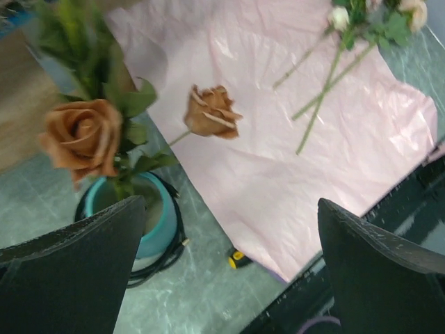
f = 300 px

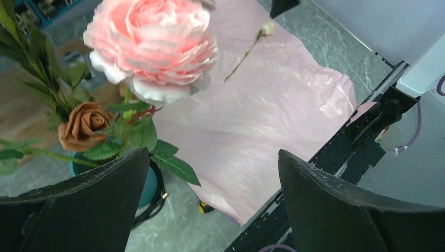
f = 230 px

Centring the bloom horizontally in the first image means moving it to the left.
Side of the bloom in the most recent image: left.
